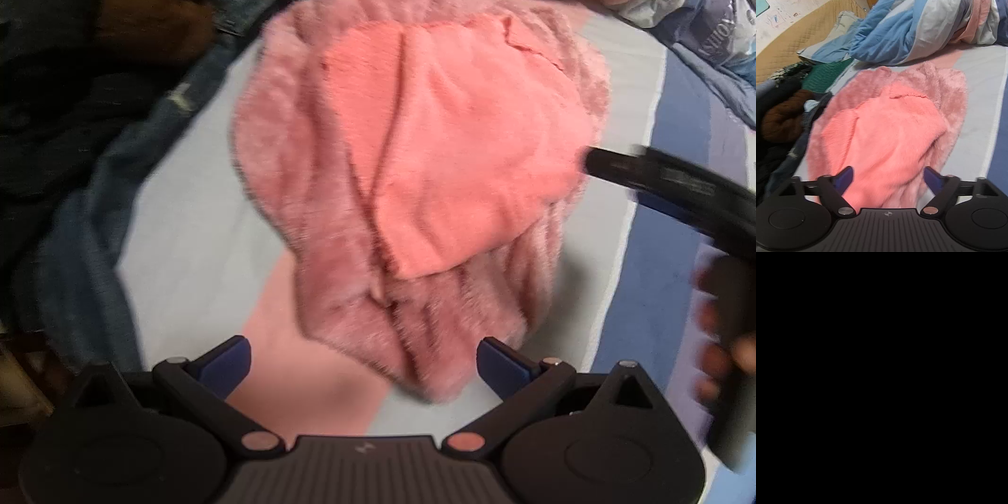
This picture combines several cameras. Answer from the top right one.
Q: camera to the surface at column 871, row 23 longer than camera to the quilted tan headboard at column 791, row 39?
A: no
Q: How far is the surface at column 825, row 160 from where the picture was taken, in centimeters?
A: 35.7 centimeters
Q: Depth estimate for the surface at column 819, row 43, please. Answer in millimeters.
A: 985 millimeters
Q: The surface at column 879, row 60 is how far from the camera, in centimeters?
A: 54.9 centimeters
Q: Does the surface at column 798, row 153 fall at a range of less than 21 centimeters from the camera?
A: no
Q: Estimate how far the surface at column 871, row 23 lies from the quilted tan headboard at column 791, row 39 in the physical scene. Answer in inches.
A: 33.9 inches
